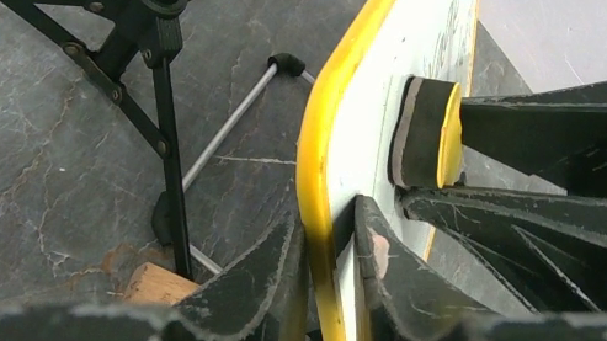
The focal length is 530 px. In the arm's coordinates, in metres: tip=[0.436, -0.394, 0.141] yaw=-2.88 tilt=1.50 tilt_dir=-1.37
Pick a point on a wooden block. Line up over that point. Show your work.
Wooden block: pixel (156, 286)
Spot straight below the gripper: (330, 209)
Offset right in the image ≈ -0.008 m
Offset up in the image ≈ 0.007 m (measured in the arm's xy plane; from this camera angle, the point appears below the landing spot)
Image right, in the arm's axes = (cos(yaw), sin(yaw)) = (cos(-2.88), sin(-2.88)) = (-0.966, -0.259)
Image up, in the arm's axes = (-sin(yaw), cos(yaw)) = (0.259, -0.966)
Move = offset right · image right + offset up · image up = -0.008 · (-0.966, -0.259) + 0.007 · (0.259, -0.966) = (0.010, -0.005) m
Target = tip + move = (0.436, -0.394) + (0.010, -0.005) = (0.446, -0.399) m
Distance to move = √(0.010² + (-0.005)²) = 0.011 m
Already lined up (within 0.02 m)? 0.011 < 0.02, so yes
